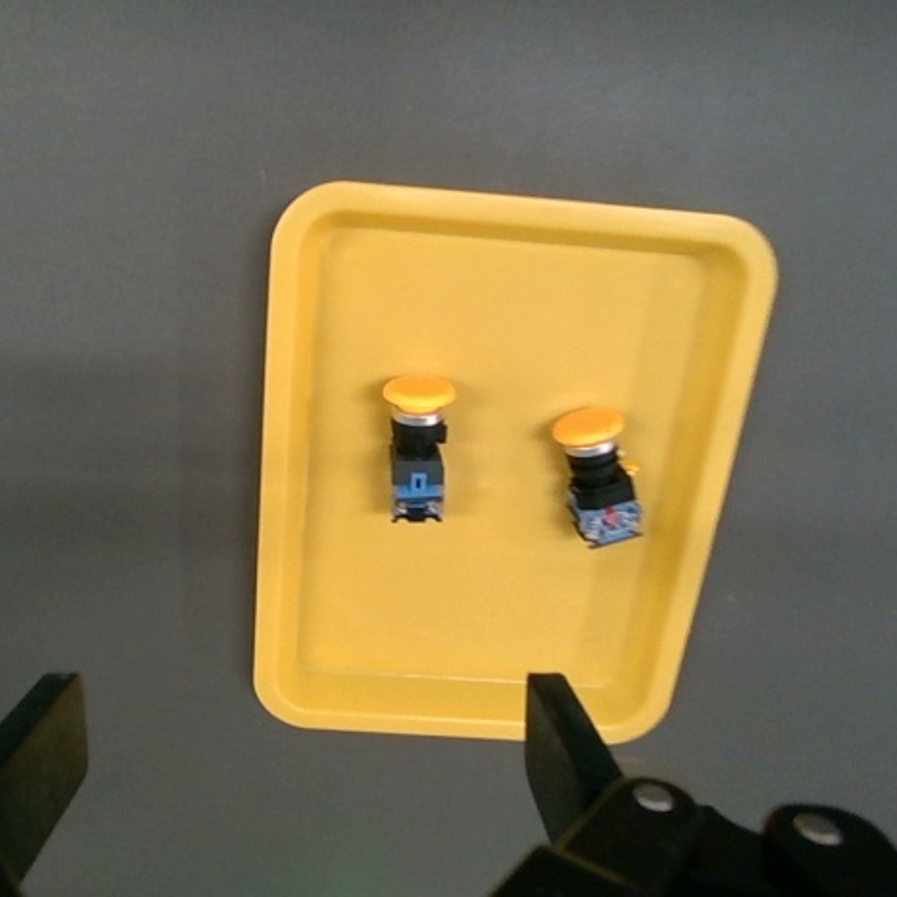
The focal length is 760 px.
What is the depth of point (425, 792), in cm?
54.2
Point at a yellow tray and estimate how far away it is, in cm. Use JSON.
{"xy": [553, 306], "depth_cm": 42.8}
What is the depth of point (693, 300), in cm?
42.6
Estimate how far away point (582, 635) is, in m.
0.498
